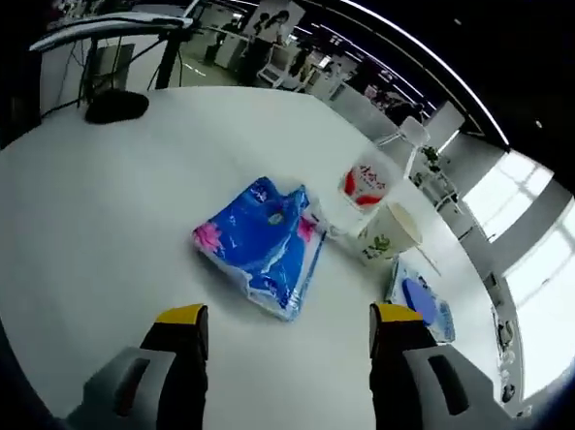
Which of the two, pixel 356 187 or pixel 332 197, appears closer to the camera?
pixel 356 187

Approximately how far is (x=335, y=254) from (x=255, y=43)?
11.574ft

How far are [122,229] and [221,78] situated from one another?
11.850 ft

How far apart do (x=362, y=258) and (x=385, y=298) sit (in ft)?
0.23

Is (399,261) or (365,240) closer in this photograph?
(365,240)

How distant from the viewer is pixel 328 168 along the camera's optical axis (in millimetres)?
394

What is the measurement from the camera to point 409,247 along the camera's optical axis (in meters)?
0.22

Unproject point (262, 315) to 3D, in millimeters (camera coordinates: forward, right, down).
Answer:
(154, -21, 83)

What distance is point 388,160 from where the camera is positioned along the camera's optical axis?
185 millimetres

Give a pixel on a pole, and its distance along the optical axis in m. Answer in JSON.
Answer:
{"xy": [172, 59], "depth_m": 0.320}

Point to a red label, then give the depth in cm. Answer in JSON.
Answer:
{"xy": [368, 176], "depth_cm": 19.7}

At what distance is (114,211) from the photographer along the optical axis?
134mm

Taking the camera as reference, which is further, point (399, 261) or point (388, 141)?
point (399, 261)

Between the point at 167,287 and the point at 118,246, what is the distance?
5.4 centimetres

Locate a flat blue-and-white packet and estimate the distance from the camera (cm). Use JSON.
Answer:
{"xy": [421, 301], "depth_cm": 26.3}

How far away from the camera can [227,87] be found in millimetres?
430

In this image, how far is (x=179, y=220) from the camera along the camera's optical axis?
168 millimetres

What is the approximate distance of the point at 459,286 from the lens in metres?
0.46

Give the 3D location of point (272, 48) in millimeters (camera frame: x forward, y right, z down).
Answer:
(2031, -196, -2183)

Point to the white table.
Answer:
(89,229)

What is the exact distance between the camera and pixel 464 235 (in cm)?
227.5
